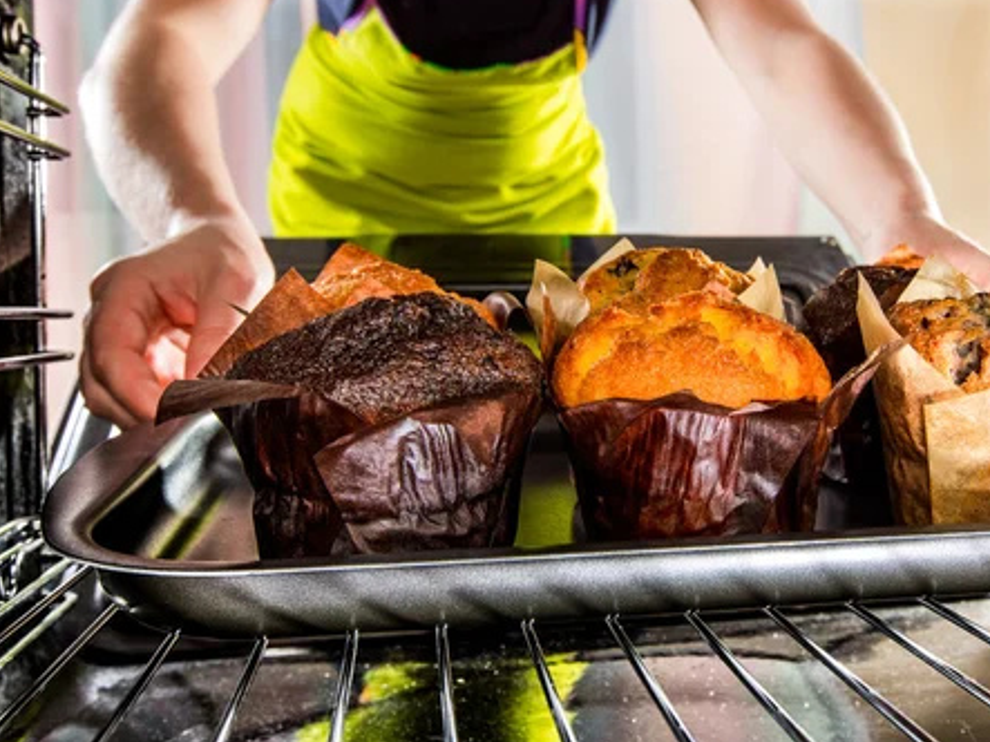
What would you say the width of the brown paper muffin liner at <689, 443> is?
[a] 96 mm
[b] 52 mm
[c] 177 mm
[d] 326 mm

a

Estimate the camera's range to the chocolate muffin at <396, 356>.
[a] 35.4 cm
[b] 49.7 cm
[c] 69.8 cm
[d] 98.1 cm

b

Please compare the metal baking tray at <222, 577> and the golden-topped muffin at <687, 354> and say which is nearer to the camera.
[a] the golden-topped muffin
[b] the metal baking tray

b

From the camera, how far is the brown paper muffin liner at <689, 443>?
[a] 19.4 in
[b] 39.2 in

a

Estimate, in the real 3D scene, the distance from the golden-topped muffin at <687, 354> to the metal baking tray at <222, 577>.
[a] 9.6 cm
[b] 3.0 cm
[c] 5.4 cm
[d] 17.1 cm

d

